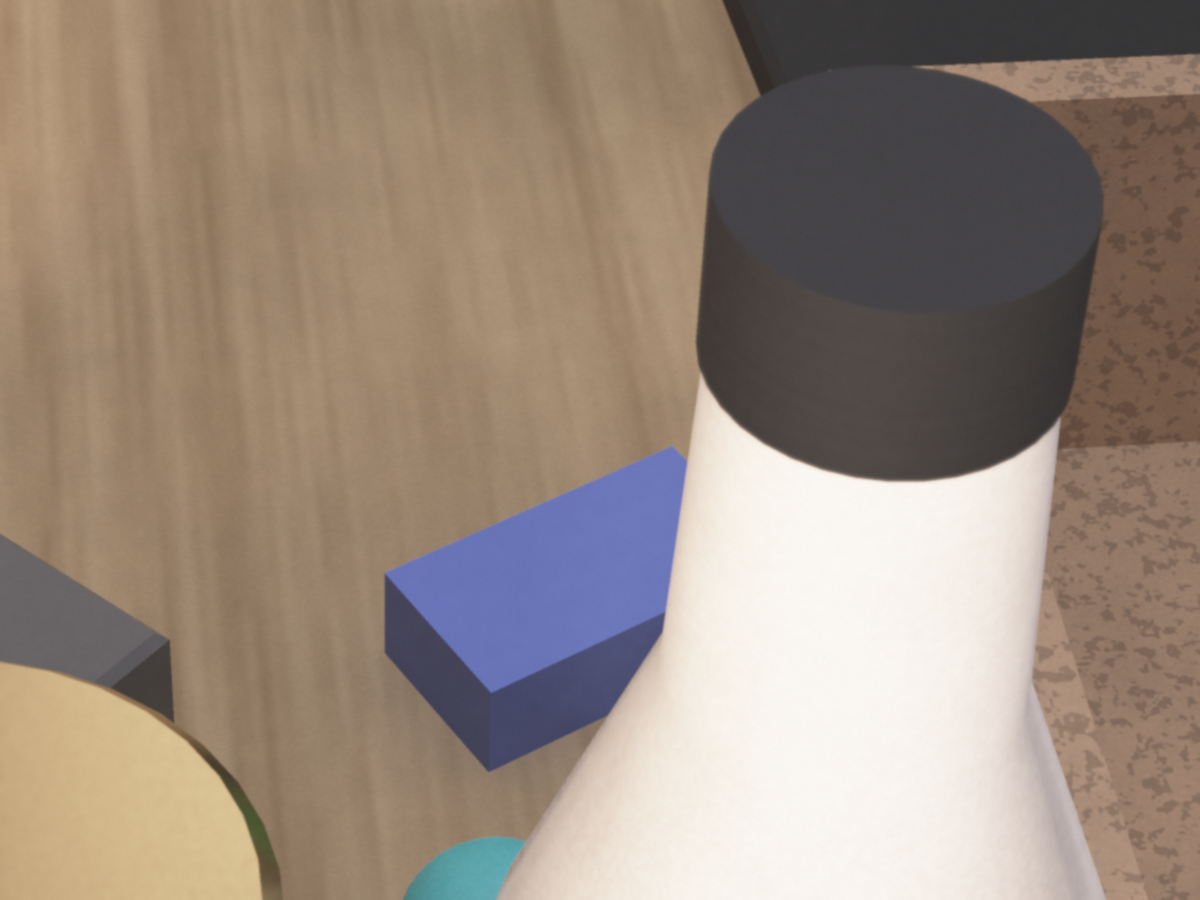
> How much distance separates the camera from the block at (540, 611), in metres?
0.540m
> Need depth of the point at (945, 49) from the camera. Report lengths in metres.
0.656m
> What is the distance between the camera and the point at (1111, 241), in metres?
0.562m
